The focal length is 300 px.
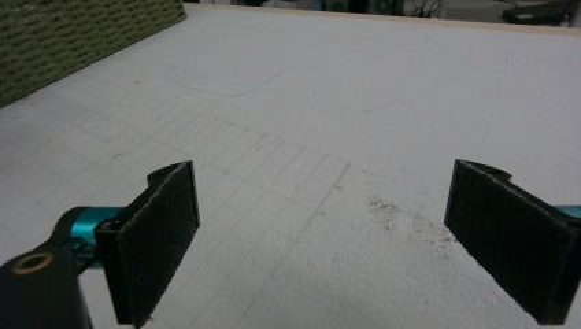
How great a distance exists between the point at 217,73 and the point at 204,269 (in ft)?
0.813

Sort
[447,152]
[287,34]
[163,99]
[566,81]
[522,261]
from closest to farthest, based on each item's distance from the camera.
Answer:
[522,261], [447,152], [566,81], [163,99], [287,34]

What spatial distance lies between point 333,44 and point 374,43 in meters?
0.048

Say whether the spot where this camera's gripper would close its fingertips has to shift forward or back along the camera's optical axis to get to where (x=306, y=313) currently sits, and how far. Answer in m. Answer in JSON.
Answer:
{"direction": "forward", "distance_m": 0.032}

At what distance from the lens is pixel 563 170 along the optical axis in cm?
18.2

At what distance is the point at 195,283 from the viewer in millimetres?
163

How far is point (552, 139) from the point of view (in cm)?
20.2

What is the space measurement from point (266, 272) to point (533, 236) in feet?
0.411

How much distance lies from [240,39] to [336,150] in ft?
0.900

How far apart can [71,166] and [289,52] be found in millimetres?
255

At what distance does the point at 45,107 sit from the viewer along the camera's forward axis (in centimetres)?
34.8

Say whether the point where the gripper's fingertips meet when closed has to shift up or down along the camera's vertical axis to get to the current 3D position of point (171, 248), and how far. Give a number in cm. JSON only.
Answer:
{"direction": "down", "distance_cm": 1.7}

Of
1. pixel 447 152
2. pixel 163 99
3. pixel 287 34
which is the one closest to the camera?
pixel 447 152

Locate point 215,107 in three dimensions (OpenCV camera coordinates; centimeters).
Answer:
(-7.3, -5.6, 29.4)

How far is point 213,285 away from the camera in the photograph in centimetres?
16.1

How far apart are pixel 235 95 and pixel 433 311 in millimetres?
250

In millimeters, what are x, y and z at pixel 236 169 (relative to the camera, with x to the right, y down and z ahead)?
(-40, 4, 224)

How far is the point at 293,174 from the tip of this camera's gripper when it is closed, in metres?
0.100

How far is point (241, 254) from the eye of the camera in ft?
0.565

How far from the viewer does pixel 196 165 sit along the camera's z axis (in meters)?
0.234

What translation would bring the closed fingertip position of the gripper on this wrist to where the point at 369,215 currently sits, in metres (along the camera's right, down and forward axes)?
(0.039, 0.025, 0.067)

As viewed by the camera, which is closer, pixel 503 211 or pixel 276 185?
pixel 503 211

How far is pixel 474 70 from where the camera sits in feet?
0.907

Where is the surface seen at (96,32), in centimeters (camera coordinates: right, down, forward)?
(-27.5, -18.8, 42.0)

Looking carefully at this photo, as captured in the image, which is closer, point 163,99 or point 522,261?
point 522,261

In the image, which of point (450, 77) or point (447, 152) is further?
point (450, 77)

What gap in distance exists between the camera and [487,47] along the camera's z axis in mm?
304
